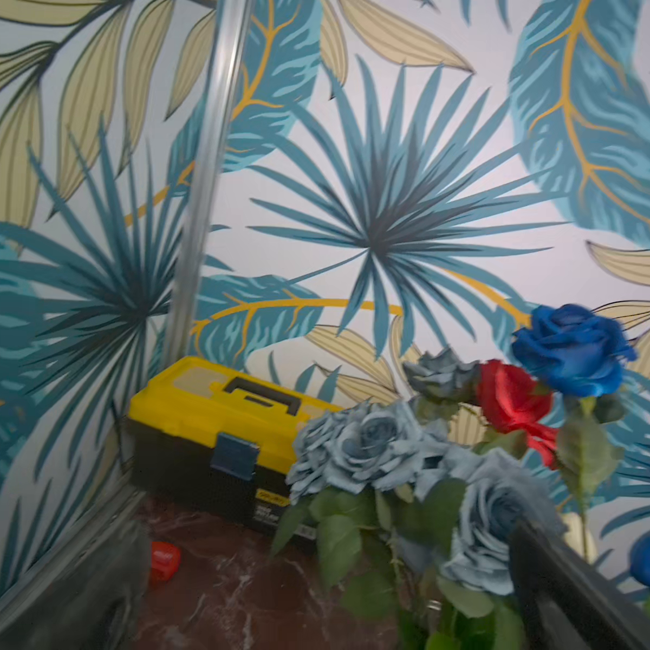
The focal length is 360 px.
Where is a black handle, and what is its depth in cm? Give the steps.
Location: (245, 384)
Opposite edges: (228, 382), (299, 407)
Size in pixels = √((299 − 228)² + (407 − 382)²) = 75 px
True size ≈ 13.1 cm
Depth = focal length × true size ÷ size in pixels = 360 × 13.1 ÷ 75 = 62.9 cm
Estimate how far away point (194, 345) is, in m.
0.710
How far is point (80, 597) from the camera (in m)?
0.068
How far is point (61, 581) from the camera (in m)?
0.071
